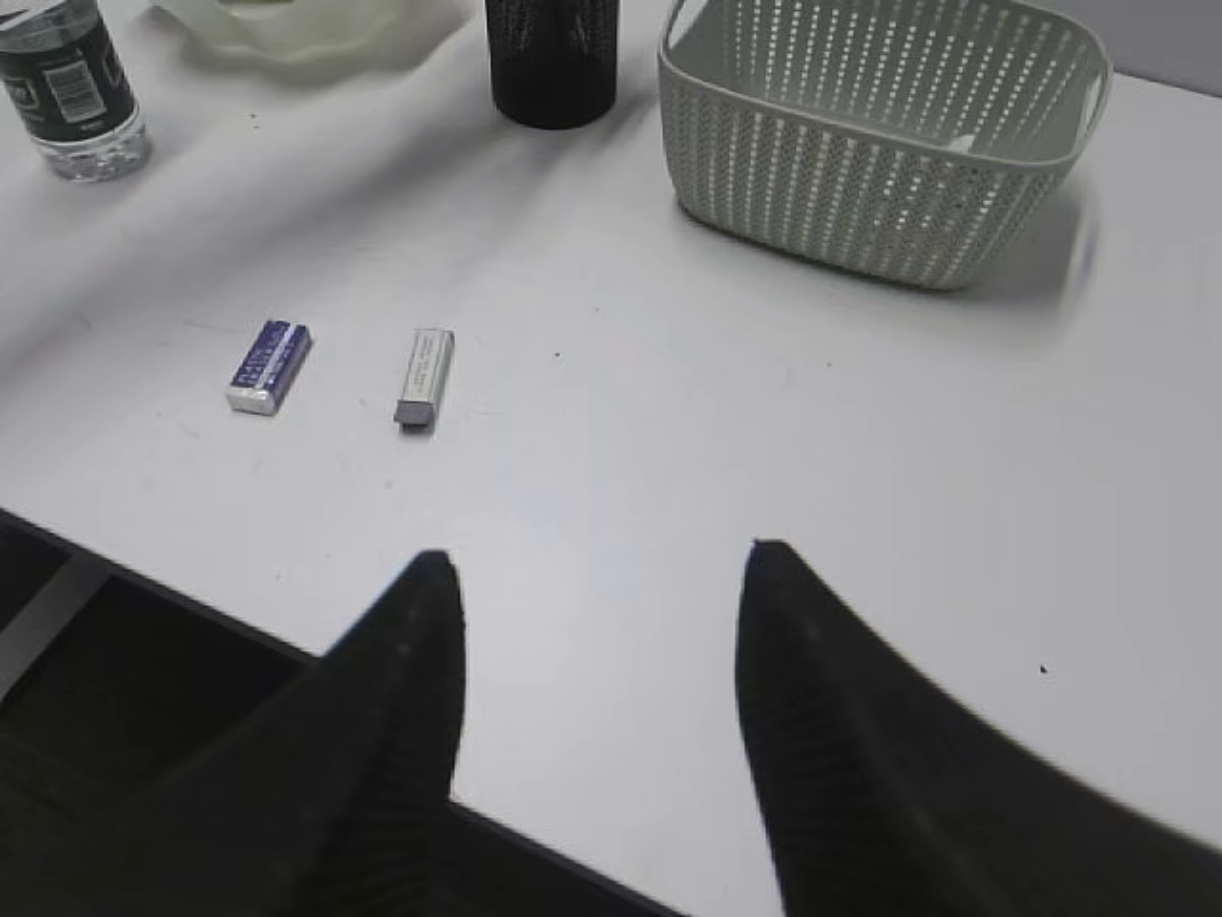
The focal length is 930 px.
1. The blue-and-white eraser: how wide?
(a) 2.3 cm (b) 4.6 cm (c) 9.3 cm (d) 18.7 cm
a
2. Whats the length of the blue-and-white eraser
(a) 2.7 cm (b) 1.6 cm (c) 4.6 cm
c
